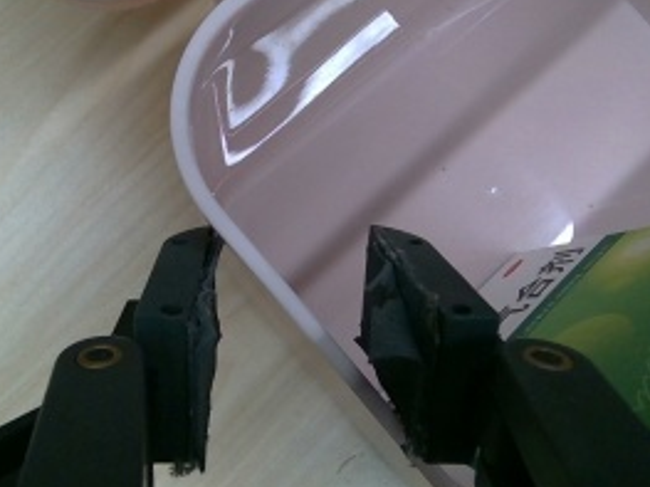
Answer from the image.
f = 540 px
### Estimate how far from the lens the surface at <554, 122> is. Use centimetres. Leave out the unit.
24.0

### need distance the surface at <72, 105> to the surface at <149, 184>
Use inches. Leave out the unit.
1.7

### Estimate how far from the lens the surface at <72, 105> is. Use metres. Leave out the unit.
0.201

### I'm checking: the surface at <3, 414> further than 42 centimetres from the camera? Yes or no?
No.

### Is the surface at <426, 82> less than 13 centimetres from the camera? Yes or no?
No.

